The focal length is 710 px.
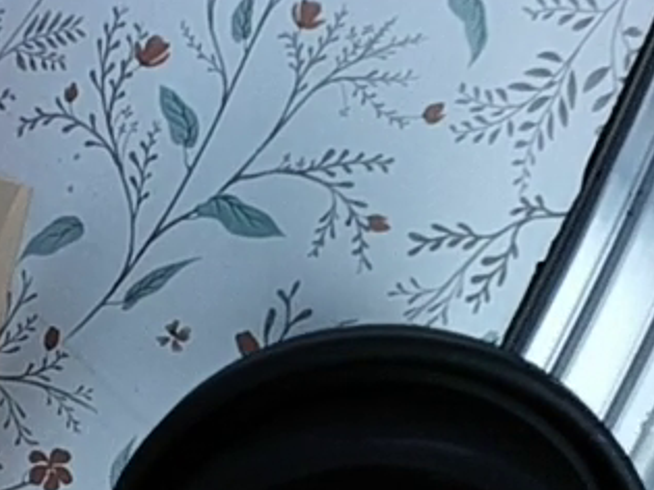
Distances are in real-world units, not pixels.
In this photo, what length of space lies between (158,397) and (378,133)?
4.69 inches

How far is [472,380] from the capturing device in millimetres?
95

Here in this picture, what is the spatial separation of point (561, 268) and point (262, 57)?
13.0 centimetres

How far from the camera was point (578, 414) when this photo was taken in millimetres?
94

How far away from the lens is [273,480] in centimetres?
8.5

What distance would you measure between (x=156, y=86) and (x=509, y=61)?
0.126 metres

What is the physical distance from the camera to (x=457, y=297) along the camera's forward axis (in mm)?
244

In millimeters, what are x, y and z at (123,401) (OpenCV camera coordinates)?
(-72, 54, 237)

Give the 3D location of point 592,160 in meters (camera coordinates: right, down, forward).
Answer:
(0.098, -0.031, 0.247)

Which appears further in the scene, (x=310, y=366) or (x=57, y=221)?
(x=57, y=221)

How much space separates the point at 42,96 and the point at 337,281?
125 millimetres

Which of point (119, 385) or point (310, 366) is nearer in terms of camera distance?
point (310, 366)

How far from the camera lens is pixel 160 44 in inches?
9.43

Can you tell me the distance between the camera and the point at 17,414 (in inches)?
9.26

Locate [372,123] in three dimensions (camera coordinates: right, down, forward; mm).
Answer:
(16, -42, 243)

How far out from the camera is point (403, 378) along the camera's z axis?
9.5 centimetres

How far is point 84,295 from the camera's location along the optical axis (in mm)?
237

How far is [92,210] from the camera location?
238 mm

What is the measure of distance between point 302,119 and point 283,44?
0.028 metres

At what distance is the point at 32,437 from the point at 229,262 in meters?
0.097

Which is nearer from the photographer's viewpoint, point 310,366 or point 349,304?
point 310,366
